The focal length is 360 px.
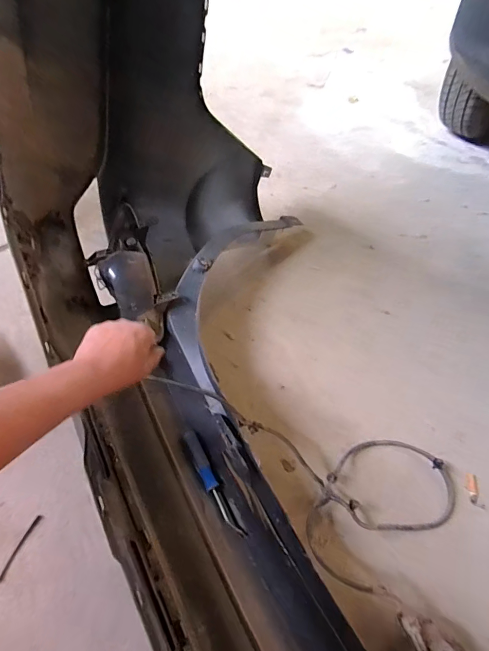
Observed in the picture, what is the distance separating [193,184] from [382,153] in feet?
2.584

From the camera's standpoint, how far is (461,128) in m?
1.250

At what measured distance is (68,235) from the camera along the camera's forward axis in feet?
2.390

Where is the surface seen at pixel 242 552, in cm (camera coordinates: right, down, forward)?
(-0.4, 34.9, 55.4)

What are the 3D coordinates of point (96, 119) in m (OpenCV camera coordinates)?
(-0.293, -0.406, 0.716)

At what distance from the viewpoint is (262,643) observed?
1.646 ft

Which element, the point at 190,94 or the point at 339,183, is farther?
the point at 339,183

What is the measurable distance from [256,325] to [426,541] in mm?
494

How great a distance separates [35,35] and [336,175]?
881mm

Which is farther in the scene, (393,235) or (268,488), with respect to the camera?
(393,235)

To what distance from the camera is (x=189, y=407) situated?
631 millimetres

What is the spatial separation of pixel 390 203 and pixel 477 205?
27.6 centimetres

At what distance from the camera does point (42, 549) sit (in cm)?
55.6

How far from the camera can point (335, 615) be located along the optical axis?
482 millimetres

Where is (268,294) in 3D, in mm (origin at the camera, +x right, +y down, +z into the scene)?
(58, -73, 868)

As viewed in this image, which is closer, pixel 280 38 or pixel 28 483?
pixel 28 483

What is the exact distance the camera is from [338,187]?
3.768 ft

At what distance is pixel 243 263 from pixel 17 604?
756mm

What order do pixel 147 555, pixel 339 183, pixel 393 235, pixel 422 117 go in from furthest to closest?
pixel 422 117 → pixel 339 183 → pixel 393 235 → pixel 147 555

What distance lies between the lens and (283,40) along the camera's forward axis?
6.435 ft

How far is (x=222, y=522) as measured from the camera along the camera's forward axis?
0.570 meters

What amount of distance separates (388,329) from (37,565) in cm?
80.0

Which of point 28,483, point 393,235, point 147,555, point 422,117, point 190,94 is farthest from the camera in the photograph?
point 422,117
